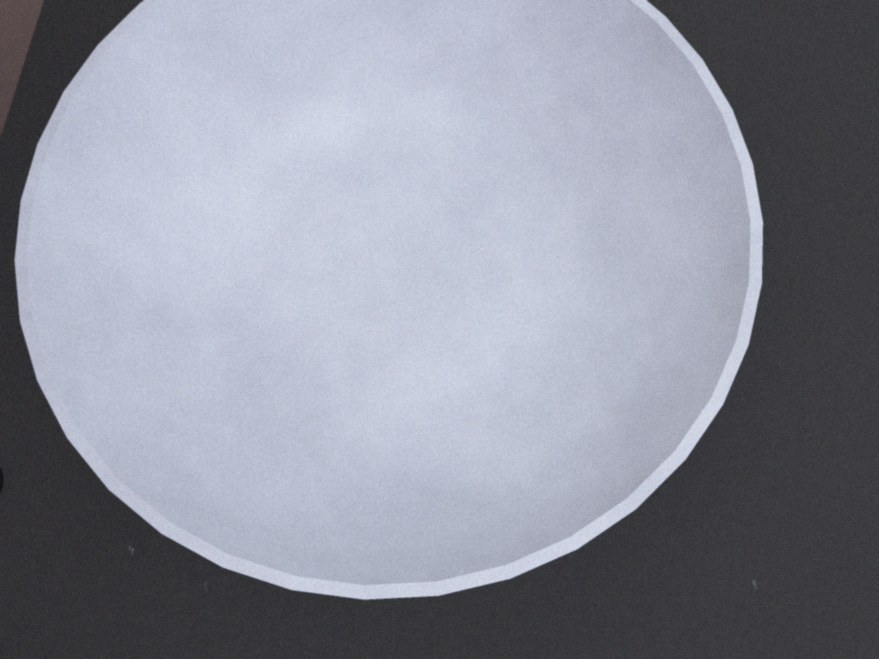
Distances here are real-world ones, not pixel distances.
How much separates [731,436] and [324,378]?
4.56 inches

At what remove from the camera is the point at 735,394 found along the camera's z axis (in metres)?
0.257

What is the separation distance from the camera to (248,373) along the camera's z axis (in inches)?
10.03

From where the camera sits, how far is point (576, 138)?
266 mm

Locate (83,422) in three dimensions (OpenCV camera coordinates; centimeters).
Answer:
(-8.4, 2.2, 21.3)

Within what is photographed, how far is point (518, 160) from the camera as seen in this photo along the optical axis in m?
0.275

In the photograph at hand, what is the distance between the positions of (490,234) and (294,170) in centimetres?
6.3

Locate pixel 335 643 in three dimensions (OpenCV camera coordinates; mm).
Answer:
(-27, 83, 238)

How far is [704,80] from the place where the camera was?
236 mm

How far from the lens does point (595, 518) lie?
0.666ft

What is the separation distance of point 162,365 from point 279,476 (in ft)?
0.146

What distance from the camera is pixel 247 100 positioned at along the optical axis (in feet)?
0.884

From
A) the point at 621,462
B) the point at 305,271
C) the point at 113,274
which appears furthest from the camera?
the point at 305,271

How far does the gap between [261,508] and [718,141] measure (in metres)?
0.150

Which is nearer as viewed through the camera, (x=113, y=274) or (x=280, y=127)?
(x=113, y=274)

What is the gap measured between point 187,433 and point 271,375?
3.2cm

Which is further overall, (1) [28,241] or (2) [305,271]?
(2) [305,271]

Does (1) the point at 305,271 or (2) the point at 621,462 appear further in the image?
(1) the point at 305,271

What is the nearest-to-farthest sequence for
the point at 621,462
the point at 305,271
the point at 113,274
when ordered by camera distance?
the point at 621,462 < the point at 113,274 < the point at 305,271

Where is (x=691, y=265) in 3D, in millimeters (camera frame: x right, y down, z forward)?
(67, -17, 238)

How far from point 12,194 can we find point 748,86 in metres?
0.234

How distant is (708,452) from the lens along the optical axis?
0.826 feet

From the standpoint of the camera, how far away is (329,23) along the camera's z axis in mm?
269
